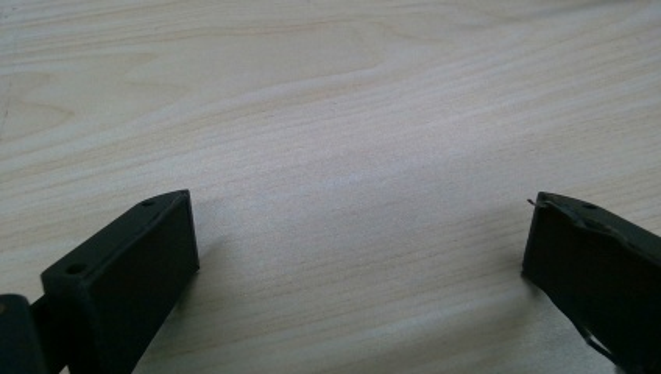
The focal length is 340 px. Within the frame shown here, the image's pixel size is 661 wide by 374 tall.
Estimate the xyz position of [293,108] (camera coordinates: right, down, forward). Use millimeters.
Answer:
(-14, -29, 125)

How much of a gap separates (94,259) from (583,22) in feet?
0.63

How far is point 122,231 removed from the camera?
0.223 feet

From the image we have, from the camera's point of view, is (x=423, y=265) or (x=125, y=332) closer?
(x=125, y=332)

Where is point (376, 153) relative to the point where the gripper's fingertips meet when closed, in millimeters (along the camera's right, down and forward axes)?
(6, -19, 3)

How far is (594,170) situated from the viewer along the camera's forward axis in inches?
4.47

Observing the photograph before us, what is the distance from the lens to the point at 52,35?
5.58 inches

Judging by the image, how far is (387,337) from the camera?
0.09 m

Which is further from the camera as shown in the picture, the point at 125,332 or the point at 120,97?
the point at 120,97

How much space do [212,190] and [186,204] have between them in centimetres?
2.7

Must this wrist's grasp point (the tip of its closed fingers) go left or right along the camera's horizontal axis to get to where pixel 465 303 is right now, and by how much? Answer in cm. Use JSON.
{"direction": "right", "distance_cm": 2.9}

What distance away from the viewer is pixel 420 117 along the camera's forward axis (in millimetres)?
123

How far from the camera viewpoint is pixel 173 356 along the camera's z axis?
91 millimetres

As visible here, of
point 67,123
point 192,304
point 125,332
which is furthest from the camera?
point 67,123

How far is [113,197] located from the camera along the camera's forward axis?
0.361 feet

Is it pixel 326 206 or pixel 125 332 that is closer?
pixel 125 332

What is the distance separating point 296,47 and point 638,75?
5.33 inches

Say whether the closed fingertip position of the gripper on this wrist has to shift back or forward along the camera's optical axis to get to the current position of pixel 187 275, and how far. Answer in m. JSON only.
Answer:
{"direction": "back", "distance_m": 0.022}

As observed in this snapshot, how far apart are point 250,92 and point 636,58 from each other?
15.5 centimetres

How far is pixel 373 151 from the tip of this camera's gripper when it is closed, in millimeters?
21

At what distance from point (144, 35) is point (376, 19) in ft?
0.33

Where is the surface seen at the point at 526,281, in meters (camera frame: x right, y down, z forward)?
(0.058, 0.028, 0.100)

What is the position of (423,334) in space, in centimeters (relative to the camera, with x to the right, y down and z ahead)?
(2.6, 4.1, 9.3)

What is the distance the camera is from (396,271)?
10.0 cm

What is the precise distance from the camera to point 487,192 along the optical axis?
110 millimetres

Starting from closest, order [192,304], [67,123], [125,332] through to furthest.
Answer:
[125,332] < [192,304] < [67,123]

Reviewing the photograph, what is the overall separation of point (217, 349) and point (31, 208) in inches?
3.05
